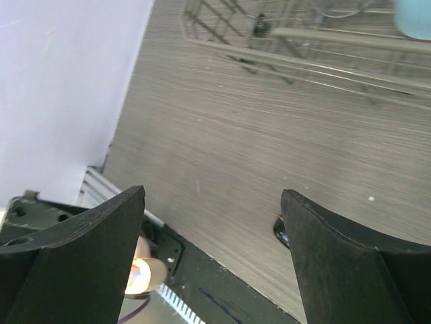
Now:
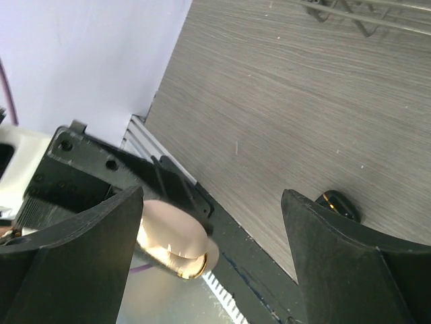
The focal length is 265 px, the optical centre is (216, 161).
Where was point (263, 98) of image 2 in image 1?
[215, 139]
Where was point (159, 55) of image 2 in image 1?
[109, 107]
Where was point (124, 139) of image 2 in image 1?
[82, 191]
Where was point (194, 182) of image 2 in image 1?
[161, 224]
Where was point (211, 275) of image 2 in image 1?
[192, 313]
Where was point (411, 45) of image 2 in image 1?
[322, 88]
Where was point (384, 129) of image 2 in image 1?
[317, 155]
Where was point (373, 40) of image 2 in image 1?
[295, 85]
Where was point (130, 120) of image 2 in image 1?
[86, 172]
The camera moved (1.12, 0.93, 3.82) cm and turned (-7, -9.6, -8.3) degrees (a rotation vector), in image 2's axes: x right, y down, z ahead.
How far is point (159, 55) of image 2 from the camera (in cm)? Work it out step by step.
Same point in image 1: (109, 107)
Lens distortion: small
Corrected for the turn = (109, 107) rotated by (7, 9.6, 8.3) degrees = (166, 64)
Parallax in y = 64 - 55 = 9 px, too small to triangulate
Depth by eye ≈ 69.1 cm
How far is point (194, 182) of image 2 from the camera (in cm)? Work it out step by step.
Same point in image 1: (161, 224)
Lens distortion: small
Corrected for the turn = (161, 224) rotated by (7, 9.6, 8.3) degrees = (201, 185)
Parallax in x = 201 - 194 = 7 px, too small to triangulate
Depth by eye ≈ 51.7 cm
